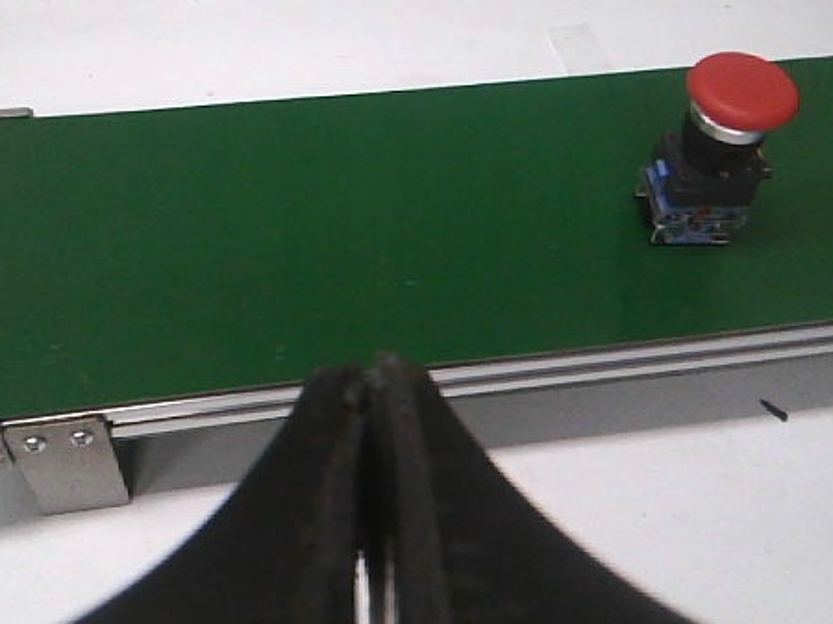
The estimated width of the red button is four centimetres.
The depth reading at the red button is thirty-three centimetres.
